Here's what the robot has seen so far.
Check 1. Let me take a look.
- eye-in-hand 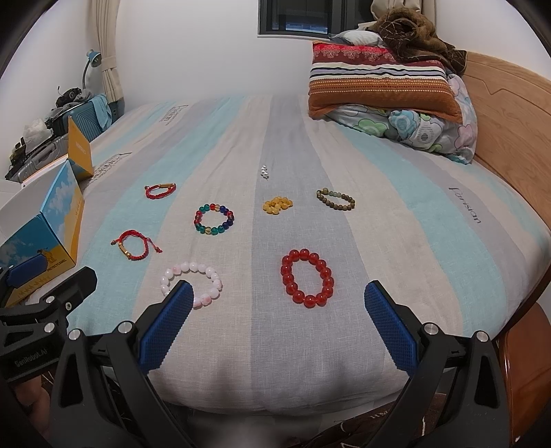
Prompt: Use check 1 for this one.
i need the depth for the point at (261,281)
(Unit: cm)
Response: Close to 24.3 cm.

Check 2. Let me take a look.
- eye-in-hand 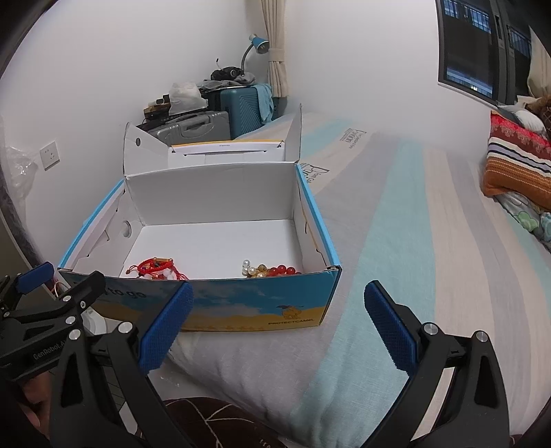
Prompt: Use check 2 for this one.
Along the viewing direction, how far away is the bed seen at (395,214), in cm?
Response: The bed seen at (395,214) sits about 45.4 cm away.

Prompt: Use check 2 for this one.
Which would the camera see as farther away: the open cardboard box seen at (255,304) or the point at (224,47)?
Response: the point at (224,47)

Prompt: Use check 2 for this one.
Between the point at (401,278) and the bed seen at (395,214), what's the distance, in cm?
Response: It's about 20.9 cm.

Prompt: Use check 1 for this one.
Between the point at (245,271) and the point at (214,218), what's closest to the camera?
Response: The point at (245,271) is closer to the camera.

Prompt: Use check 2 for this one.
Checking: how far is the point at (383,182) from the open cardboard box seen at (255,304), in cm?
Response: 57.6 cm or so.

